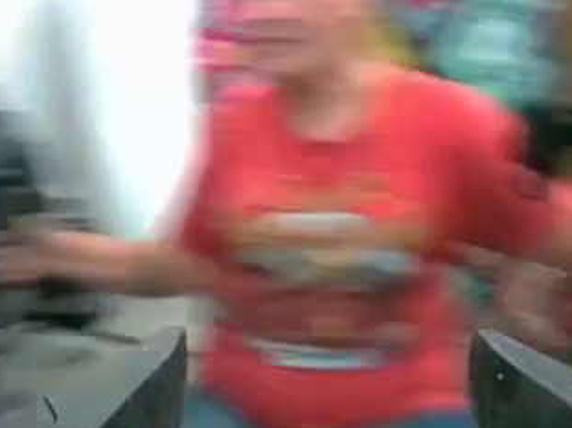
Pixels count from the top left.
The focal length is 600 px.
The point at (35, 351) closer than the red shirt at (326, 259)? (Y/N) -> N
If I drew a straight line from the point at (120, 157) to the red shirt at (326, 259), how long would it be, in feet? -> 8ft
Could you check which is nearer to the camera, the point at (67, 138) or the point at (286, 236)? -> the point at (286, 236)
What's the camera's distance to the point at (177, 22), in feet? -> 9ft
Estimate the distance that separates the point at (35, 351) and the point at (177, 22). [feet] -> 6ft
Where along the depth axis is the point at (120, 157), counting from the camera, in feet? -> 10ft
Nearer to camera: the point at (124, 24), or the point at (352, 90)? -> the point at (352, 90)
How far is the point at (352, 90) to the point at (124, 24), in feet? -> 8ft
